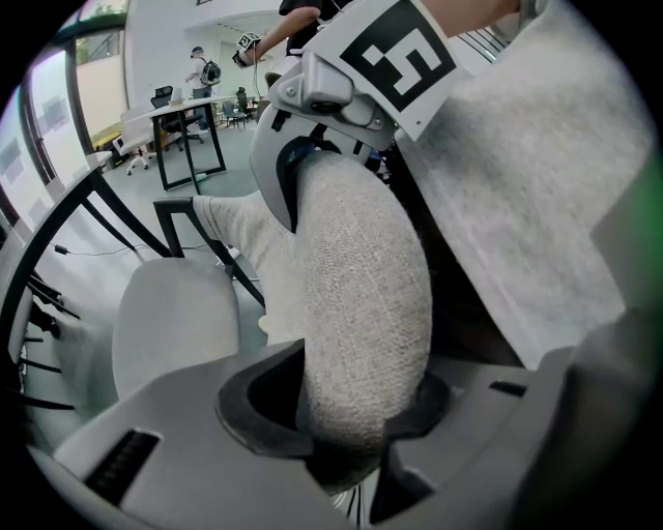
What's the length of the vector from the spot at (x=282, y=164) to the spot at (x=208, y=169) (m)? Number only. 1.970
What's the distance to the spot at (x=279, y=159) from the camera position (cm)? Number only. 11.1
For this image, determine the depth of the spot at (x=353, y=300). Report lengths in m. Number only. 0.080
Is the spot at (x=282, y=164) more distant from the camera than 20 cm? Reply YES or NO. NO.
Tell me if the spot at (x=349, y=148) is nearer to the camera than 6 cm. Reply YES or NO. NO.
